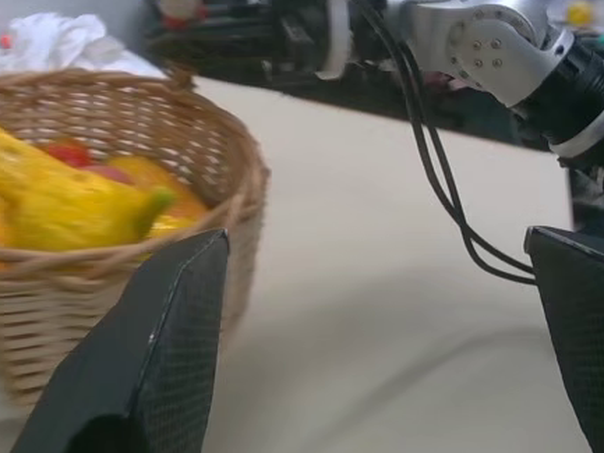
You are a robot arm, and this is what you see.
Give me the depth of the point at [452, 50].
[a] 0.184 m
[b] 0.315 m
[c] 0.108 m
[b]
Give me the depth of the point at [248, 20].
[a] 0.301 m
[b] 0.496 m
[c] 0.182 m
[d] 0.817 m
[a]
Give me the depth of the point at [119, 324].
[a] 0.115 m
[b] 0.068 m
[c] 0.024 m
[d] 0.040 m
[b]
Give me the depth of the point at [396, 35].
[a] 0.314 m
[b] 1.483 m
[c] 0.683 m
[a]
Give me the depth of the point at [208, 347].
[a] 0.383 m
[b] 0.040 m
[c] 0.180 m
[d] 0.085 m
[d]
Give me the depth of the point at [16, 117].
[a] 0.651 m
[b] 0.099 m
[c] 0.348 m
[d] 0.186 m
[c]
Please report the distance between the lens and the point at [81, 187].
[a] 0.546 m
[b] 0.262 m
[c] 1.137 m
[b]
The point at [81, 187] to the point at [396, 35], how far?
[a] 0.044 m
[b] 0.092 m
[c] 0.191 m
[c]
